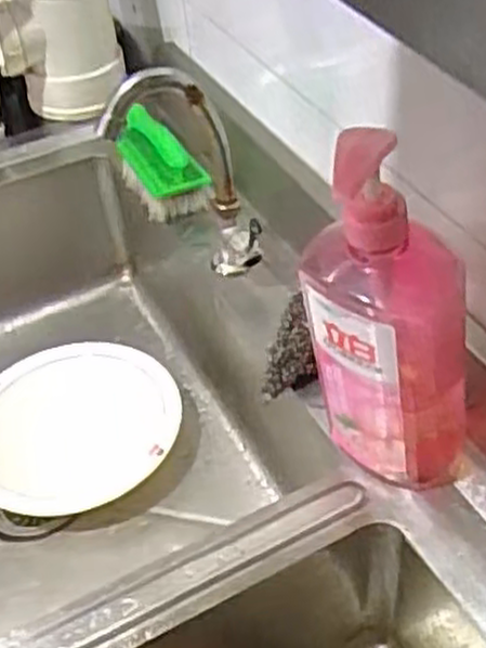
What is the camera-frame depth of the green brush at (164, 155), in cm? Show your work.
Opposite edges: (126, 111), (209, 205)
Real span across the line of sight ≈ 12.5 cm
Span in the image = sqrt((209 - 126)^2 + (205 - 111)^2) = 125 px
Focal length ≈ 850 px
Distance from the camera = focal length * real span / span in the image = 850 * 12.5 / 125 = 85.0 cm
